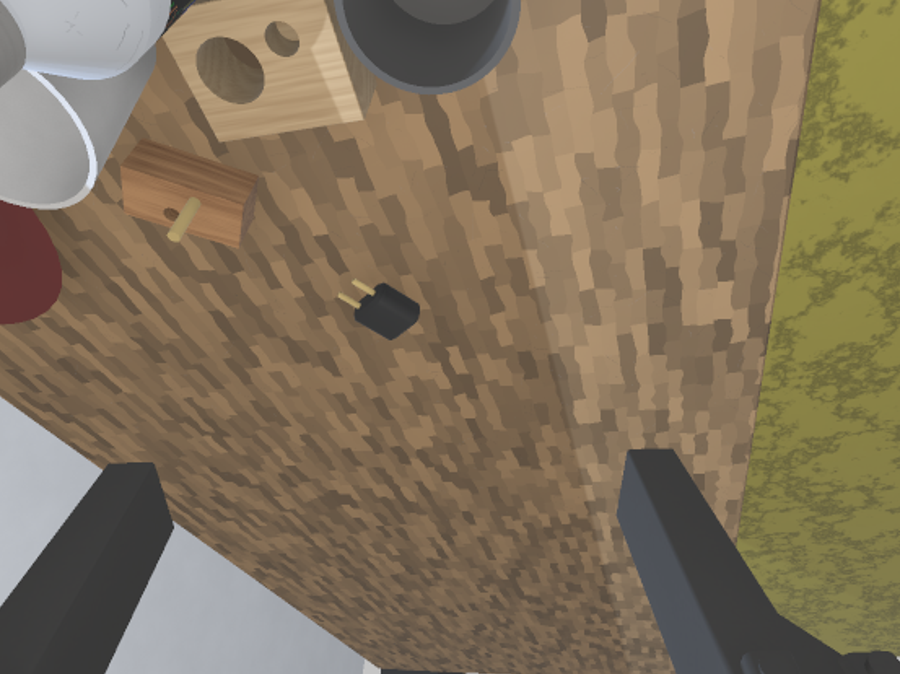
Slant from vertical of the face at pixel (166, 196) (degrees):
90
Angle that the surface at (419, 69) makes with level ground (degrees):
89
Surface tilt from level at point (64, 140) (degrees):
82
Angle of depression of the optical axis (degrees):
40
